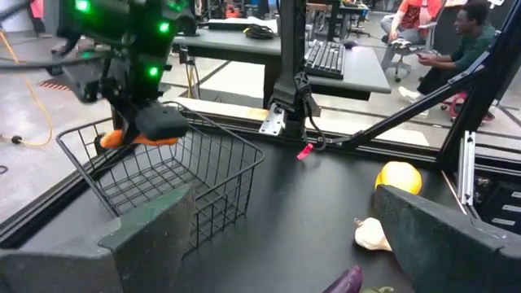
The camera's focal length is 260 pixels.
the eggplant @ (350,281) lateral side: right
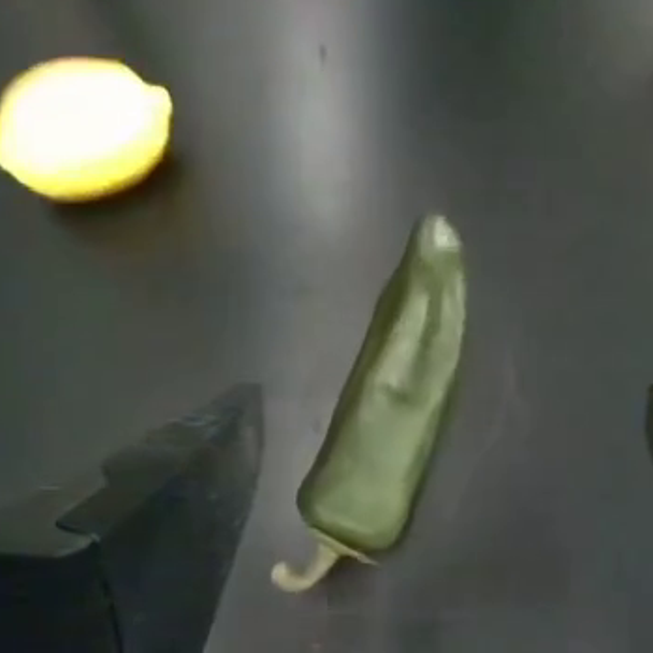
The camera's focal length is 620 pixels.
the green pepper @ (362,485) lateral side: left
